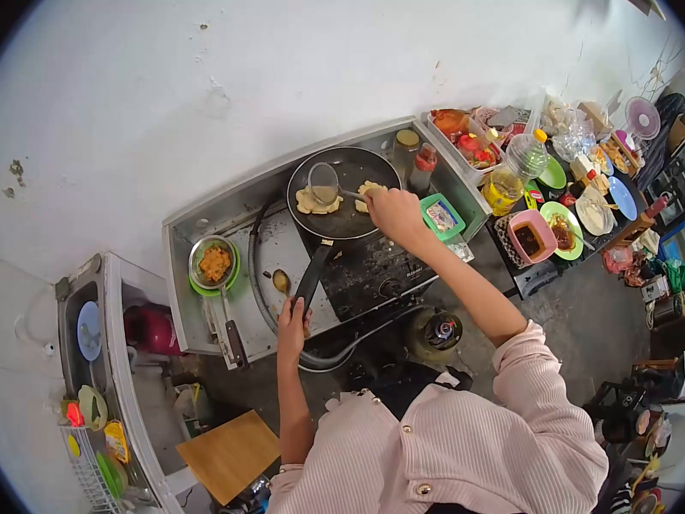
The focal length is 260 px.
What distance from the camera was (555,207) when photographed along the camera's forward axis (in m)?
0.619

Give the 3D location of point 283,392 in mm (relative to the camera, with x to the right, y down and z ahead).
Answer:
(-95, 215, 371)

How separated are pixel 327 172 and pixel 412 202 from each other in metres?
0.245

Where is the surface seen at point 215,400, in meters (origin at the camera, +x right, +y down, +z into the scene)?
(-0.686, 0.764, 1.138)

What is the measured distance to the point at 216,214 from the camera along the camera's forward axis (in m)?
0.753

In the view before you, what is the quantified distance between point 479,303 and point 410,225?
0.145m

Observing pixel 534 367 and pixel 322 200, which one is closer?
pixel 534 367

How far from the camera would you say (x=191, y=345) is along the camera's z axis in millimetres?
497

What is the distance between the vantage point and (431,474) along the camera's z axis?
0.151 meters

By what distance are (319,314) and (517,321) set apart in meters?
0.476

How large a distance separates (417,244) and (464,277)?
3.17 inches

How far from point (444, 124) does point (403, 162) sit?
0.567ft

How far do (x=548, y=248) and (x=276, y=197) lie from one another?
824mm

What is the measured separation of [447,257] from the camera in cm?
33.9

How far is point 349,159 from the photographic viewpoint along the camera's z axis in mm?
623

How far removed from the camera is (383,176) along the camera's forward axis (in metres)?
0.610

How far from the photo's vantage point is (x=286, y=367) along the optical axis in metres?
0.381

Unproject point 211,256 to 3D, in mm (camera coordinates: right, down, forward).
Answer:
(-378, -4, 696)

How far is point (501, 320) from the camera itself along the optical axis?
0.978 ft
